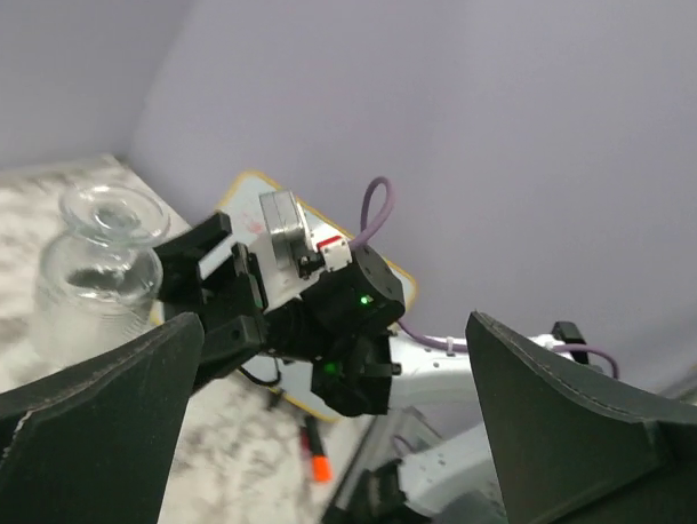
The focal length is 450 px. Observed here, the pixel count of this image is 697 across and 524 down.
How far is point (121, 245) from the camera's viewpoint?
249 millimetres

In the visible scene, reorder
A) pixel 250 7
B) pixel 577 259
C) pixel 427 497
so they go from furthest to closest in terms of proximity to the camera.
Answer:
pixel 250 7 → pixel 577 259 → pixel 427 497

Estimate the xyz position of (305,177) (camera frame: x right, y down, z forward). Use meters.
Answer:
(-0.079, -0.155, 0.830)

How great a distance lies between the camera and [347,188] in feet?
2.643

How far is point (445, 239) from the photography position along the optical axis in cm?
77.2

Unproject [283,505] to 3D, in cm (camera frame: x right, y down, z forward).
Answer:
(-8.9, 33.7, 61.5)

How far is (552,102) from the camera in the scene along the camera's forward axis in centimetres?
64.0

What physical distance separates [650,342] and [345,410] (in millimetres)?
580

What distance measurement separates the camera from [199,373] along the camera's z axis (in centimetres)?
29.9

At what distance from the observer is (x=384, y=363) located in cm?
40.6

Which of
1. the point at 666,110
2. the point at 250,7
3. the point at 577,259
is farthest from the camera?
the point at 250,7

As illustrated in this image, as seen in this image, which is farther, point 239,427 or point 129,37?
point 129,37

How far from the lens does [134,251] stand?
0.845 ft

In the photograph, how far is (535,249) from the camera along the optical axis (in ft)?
2.375

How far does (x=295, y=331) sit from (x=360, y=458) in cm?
47.4

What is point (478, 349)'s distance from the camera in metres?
0.137

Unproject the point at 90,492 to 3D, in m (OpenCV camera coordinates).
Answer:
(-0.050, 0.045, 0.087)

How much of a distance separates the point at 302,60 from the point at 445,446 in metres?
0.634

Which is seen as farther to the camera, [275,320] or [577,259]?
[577,259]

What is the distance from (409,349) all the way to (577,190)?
42.5 centimetres

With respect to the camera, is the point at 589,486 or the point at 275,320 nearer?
the point at 589,486

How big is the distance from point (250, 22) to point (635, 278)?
0.755 m

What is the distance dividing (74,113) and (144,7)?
21.3 cm
